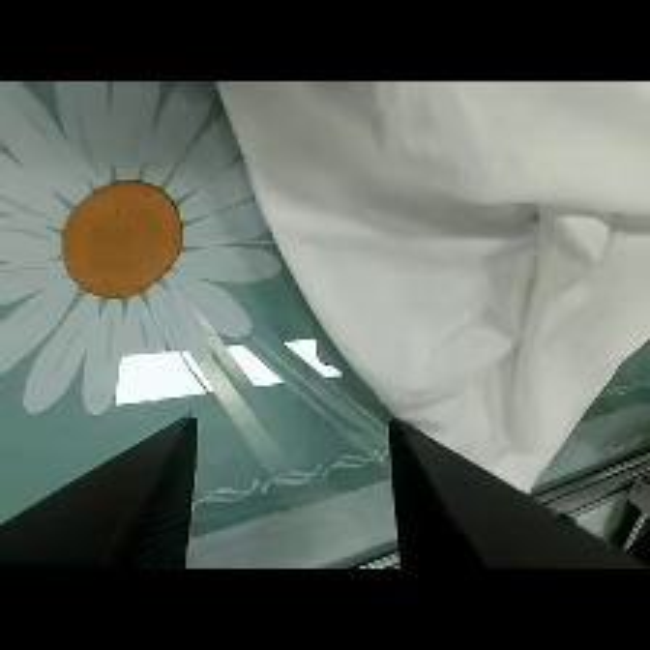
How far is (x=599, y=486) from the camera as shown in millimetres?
513

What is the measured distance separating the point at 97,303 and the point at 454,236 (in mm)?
159

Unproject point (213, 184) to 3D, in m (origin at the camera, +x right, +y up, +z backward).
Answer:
(-0.029, 0.049, -0.224)

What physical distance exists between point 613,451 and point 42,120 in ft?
1.521

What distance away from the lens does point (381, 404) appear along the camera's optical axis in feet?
1.070

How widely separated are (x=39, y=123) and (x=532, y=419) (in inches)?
12.32

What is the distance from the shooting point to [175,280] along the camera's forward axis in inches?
9.07

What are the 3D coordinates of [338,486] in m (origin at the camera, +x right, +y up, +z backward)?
(0.017, -0.072, -0.333)

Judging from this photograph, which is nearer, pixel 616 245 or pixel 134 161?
pixel 134 161

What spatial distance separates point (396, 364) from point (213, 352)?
0.096 m

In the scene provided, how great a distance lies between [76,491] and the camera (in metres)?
0.086

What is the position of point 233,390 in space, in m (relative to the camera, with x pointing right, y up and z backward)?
(-0.026, -0.021, -0.266)

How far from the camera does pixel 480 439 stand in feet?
1.253

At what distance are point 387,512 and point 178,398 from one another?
0.164 meters

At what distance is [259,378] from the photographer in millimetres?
272

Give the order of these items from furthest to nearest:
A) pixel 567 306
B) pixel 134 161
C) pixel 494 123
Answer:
pixel 567 306 > pixel 494 123 > pixel 134 161

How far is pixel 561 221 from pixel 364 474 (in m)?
0.157

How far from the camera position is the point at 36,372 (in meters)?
0.215

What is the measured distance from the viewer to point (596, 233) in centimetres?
36.6

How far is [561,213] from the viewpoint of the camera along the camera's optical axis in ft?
1.110

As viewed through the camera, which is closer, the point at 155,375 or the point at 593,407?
the point at 155,375

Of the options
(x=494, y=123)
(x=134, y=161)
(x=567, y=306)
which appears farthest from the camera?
(x=567, y=306)
